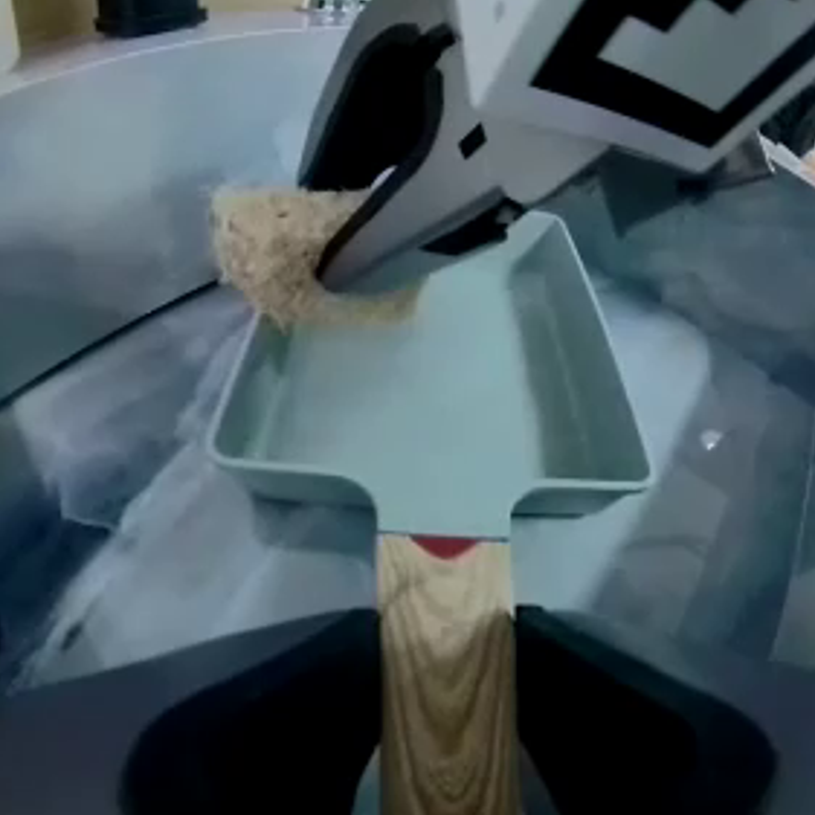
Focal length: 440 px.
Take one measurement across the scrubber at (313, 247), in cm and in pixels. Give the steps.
Real size ~ 5.5 cm
Endpoints: (313, 192), (313, 323)
Apparent size = 323 - 192 = 131 px
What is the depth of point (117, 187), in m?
0.160
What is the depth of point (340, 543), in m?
0.160
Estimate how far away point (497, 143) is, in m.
0.098
